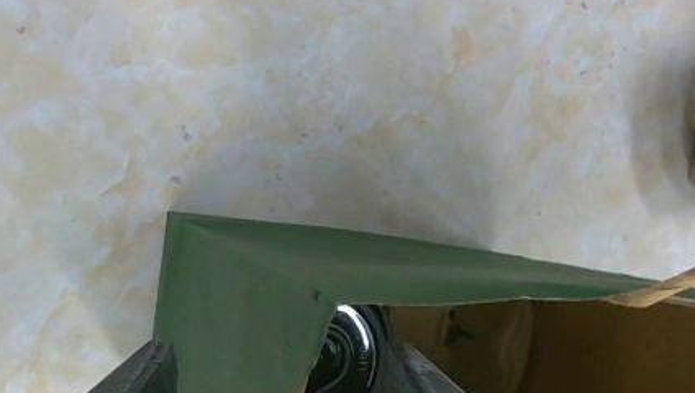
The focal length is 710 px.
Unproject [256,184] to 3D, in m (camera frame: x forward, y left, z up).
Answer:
(0.405, 0.053, 0.007)

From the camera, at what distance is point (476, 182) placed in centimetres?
45.6

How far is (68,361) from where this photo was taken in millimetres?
373

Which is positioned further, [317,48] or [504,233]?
[504,233]

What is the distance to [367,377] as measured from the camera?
0.41 metres

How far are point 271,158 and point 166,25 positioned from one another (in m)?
0.09

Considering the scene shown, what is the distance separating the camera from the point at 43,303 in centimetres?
36.7

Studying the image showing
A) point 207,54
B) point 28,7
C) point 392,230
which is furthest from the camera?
point 392,230

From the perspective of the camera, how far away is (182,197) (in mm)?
390

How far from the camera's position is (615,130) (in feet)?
1.61

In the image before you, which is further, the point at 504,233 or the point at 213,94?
the point at 504,233

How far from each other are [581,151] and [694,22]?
0.387ft

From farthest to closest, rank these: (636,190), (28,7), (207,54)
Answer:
(636,190) → (207,54) → (28,7)

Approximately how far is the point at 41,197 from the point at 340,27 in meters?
0.19

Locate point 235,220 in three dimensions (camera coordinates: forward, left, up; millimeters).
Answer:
(386, 62, -13)

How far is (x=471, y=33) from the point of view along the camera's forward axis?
44.6cm

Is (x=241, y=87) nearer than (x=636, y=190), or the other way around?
(x=241, y=87)

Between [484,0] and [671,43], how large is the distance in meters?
0.14

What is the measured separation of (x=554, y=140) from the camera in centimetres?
47.4

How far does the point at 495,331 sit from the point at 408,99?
150 mm

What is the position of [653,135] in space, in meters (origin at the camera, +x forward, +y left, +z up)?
(0.501, -0.202, 0.040)

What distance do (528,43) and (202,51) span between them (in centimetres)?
20.4

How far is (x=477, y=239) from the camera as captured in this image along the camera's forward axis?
46.0 centimetres
